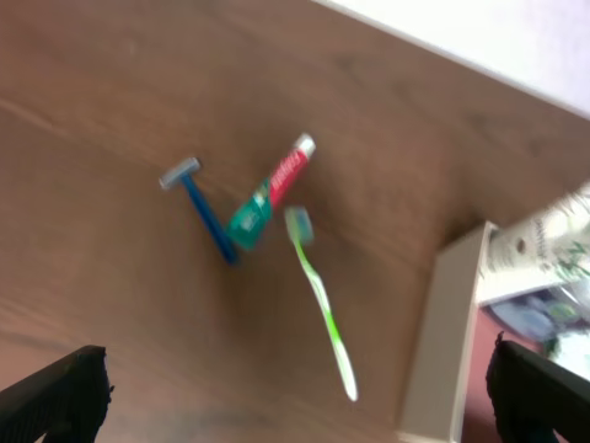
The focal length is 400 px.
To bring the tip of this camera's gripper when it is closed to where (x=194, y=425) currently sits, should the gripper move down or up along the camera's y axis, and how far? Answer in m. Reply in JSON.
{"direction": "down", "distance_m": 0.138}

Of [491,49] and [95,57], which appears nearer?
[95,57]

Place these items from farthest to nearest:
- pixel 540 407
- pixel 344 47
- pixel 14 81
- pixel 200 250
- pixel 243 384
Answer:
pixel 344 47 > pixel 14 81 > pixel 200 250 > pixel 243 384 > pixel 540 407

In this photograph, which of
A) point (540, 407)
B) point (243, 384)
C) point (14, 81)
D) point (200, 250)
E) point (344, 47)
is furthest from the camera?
point (344, 47)

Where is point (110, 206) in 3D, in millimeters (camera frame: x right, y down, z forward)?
(-184, -15, 393)

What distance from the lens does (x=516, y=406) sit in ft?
0.240

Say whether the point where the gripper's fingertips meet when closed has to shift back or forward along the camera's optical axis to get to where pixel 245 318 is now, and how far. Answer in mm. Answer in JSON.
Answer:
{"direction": "forward", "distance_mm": 281}

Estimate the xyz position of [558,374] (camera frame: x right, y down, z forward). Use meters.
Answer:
(0.047, 0.027, 0.070)

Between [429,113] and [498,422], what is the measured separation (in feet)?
1.639

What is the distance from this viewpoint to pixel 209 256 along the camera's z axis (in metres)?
0.393

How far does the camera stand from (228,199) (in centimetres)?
42.1

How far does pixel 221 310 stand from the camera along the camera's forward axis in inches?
14.75

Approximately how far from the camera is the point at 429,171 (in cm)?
49.1

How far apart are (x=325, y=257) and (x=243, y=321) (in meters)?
0.106

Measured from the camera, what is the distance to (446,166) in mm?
499

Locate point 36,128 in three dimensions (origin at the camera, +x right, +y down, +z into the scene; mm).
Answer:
(-270, -97, 409)

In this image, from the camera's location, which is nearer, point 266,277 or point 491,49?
point 266,277

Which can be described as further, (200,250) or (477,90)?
(477,90)

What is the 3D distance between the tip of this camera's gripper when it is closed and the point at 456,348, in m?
0.270

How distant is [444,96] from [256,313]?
39.1 centimetres

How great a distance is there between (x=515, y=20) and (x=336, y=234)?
37.1 centimetres

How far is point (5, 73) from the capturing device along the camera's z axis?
1.401 feet

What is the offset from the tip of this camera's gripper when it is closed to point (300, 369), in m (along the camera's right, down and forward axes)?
(0.007, 0.103, 0.273)

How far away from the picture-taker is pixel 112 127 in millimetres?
427

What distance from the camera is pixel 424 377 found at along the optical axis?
0.356 metres

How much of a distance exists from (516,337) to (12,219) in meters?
0.518

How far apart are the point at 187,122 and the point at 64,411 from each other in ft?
1.338
